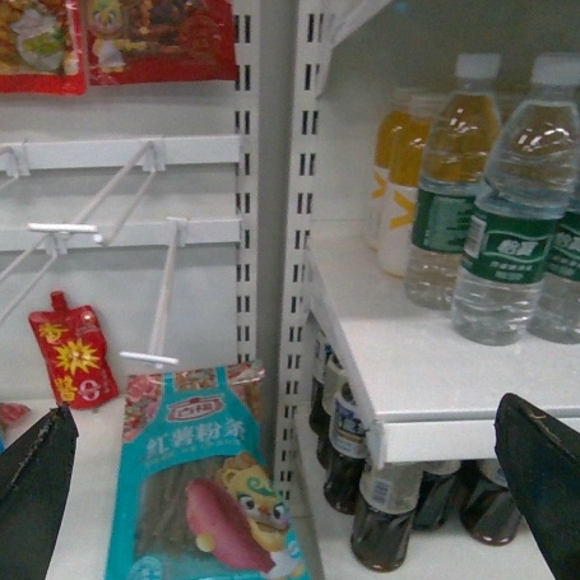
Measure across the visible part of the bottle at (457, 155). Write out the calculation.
Physical size: about 22.0 cm
Edges: (415, 304), (486, 54)
Size in the image = sqrt((486 - 415)^2 + (304 - 54)^2) = 260 px
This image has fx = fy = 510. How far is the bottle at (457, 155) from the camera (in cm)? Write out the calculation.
Distance from the camera = focal length * physical size / size in the image = 510 * 22.0 / 260 = 43.2 cm
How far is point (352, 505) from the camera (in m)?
0.618
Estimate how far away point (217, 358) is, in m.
0.746
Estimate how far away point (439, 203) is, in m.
0.438
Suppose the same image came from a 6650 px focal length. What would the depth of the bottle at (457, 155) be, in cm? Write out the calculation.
Distance from the camera = focal length * physical size / size in the image = 6650 * 22.0 / 260 = 562.7 cm
